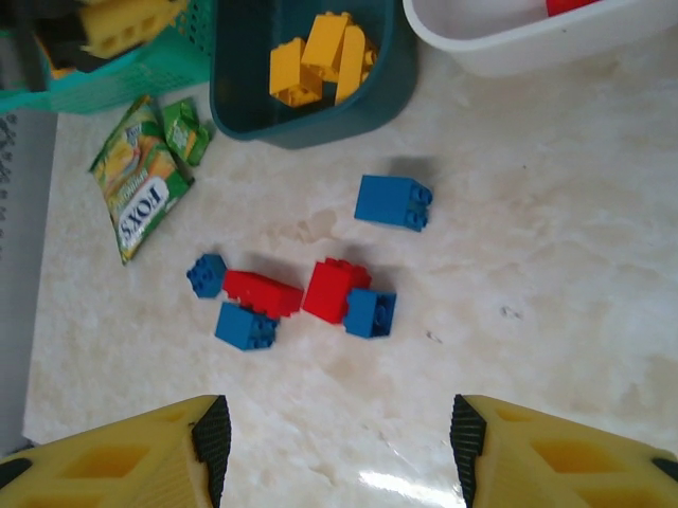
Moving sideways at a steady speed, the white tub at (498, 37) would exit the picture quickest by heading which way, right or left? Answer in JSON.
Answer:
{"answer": "right"}
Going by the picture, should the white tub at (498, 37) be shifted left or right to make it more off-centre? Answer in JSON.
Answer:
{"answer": "right"}
